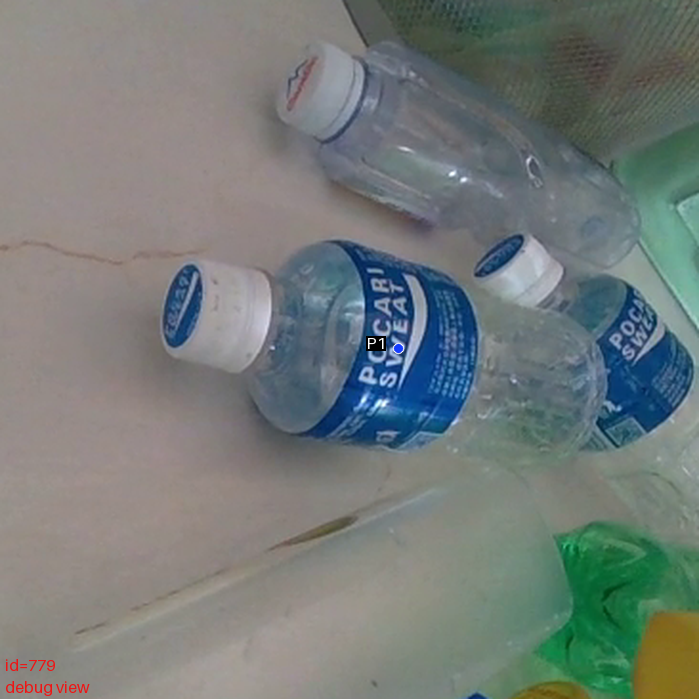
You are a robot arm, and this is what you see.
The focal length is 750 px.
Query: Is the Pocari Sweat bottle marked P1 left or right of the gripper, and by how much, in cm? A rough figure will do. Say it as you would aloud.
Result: four centimetres right
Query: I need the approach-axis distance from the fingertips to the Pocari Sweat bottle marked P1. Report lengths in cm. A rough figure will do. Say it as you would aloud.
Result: thirteen centimetres
